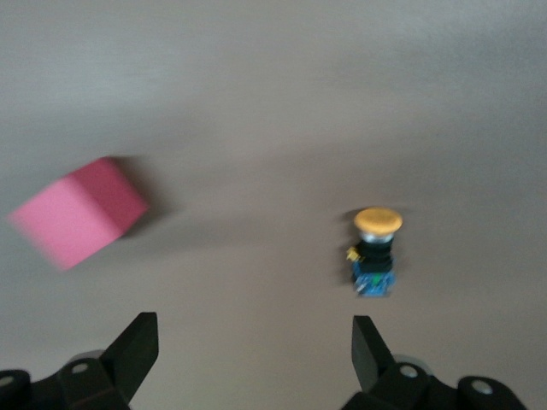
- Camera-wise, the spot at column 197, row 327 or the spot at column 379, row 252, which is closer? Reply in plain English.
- The spot at column 379, row 252, I think.
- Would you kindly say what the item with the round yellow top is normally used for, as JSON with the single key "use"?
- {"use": "being pressed to operate an electrical switch"}
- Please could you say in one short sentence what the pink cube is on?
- The pink cube is on a plain grey surface.
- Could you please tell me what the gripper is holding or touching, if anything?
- Nothing
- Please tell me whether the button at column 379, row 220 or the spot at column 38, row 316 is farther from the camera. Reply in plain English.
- The spot at column 38, row 316 is deeper.
